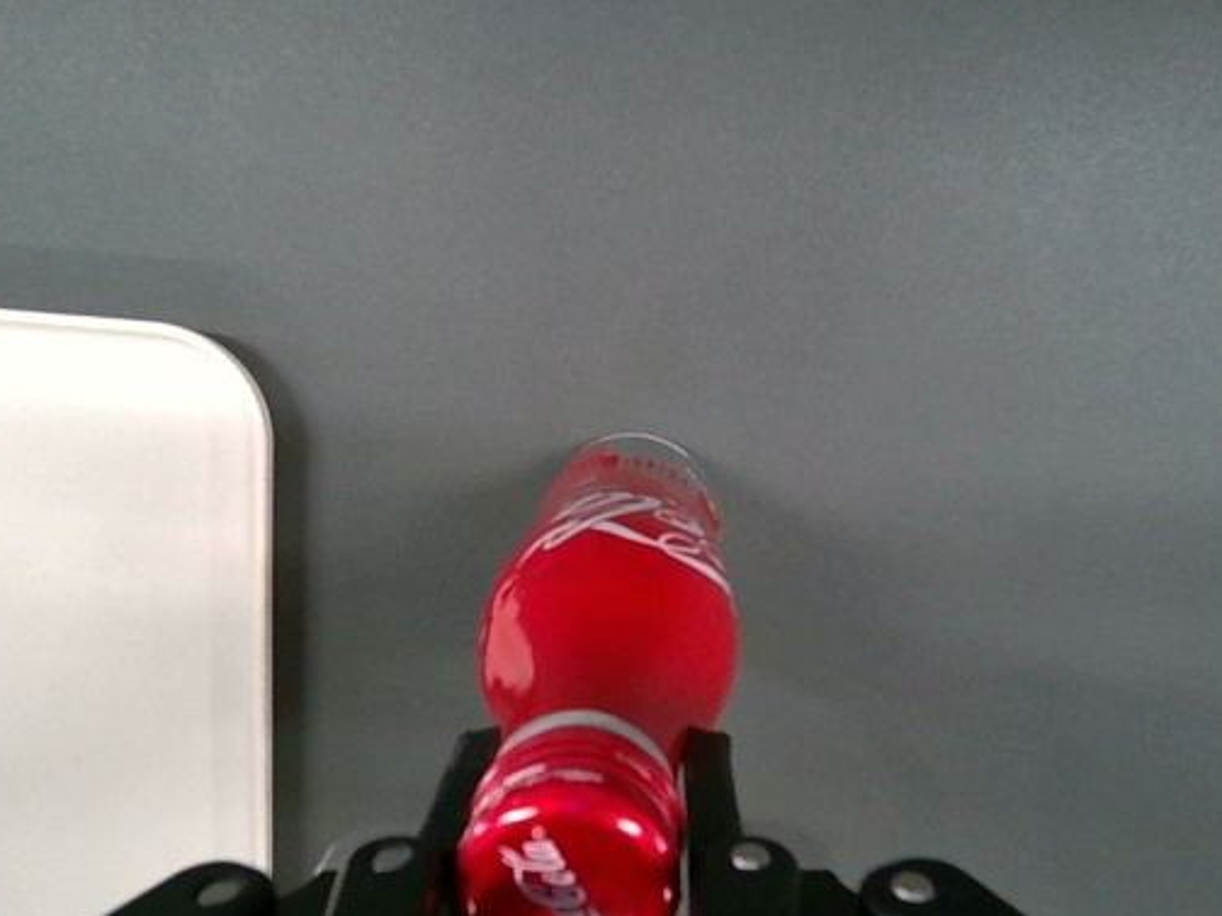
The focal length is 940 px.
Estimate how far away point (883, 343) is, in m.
0.276
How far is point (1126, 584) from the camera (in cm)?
28.9
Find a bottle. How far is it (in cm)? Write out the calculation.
Location: (613, 620)
Endpoints: (483, 699), (715, 721)
Size in pixels = sqrt((715 - 483)^2 + (721 - 699)^2) = 233 px
Physical size ≈ 4.3 cm
Depth = focal length * physical size / size in pixels = 940 * 4.3 / 233 = 17.3 cm
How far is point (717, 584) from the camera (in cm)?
19.2
